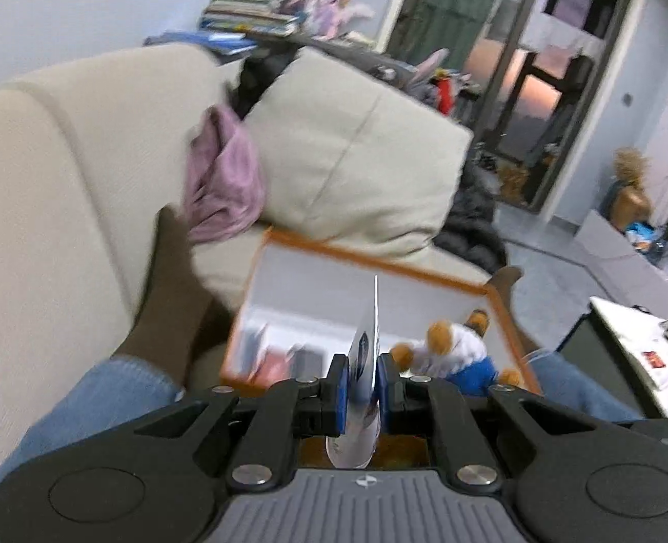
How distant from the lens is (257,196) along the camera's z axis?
597 millimetres

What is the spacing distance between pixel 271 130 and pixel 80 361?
0.492m

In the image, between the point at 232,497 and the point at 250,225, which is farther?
the point at 250,225

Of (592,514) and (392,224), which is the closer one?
(592,514)

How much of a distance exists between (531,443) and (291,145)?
25.17 inches

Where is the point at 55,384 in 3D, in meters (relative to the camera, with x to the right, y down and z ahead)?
(-0.236, 0.095, 0.251)

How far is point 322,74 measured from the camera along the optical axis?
701mm

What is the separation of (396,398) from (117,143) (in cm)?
43.3

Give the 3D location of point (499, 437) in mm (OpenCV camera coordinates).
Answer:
(37, 38, 76)

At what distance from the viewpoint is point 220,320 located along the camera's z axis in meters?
0.434

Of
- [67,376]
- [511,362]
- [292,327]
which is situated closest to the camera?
[67,376]

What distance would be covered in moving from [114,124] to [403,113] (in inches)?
21.41

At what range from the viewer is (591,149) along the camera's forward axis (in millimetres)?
2370

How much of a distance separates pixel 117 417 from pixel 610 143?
3318 mm

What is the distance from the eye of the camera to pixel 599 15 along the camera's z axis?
2085mm

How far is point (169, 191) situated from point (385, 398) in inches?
19.60

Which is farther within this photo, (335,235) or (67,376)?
(335,235)

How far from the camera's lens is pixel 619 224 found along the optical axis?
2.126 m

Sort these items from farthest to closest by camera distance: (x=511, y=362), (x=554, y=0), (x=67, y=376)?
1. (x=554, y=0)
2. (x=511, y=362)
3. (x=67, y=376)

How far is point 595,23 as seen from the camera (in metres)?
2.138

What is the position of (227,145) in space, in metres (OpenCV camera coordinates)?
(-0.163, -0.190, 0.548)

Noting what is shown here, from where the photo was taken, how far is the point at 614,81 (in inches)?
82.92

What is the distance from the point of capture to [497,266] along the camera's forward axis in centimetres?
77.0
